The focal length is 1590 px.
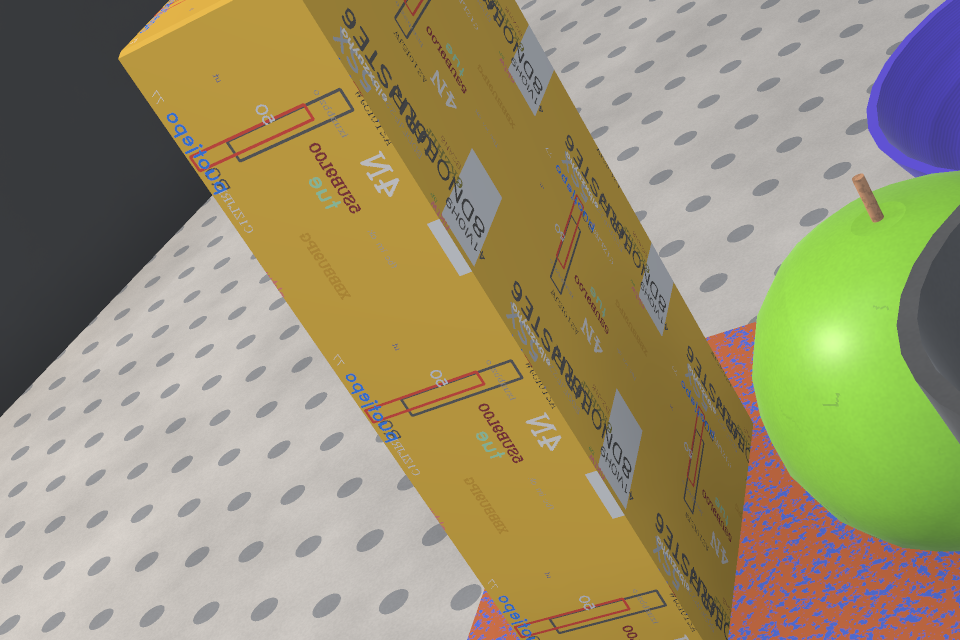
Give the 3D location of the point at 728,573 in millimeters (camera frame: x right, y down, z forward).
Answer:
(57, 58, 366)

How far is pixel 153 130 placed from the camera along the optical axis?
84.6cm

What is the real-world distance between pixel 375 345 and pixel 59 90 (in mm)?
539

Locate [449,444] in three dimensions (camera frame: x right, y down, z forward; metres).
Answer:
(-0.006, 0.025, 0.324)

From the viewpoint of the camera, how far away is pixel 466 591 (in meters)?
0.425

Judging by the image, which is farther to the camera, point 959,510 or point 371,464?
point 371,464

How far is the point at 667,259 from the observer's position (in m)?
0.523

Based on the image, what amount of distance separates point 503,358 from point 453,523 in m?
0.046

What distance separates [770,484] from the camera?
392mm

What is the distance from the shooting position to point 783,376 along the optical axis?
316mm

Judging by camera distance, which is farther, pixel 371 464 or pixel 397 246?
pixel 371 464

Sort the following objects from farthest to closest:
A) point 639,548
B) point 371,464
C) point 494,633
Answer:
point 371,464 > point 494,633 > point 639,548

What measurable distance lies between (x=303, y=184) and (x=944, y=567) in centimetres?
15.8

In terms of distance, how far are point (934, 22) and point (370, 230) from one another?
0.245 m

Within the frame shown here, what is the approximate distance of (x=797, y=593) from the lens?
1.163ft

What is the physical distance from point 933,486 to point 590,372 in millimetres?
73

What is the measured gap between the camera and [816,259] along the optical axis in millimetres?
320

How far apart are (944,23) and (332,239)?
251mm

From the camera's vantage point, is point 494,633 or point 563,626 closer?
point 563,626

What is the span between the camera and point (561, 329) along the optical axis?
0.327m

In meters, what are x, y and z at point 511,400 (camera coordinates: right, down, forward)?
(0.006, 0.016, 0.315)

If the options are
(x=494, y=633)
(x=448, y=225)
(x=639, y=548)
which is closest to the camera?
(x=448, y=225)

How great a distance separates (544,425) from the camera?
1.038 feet
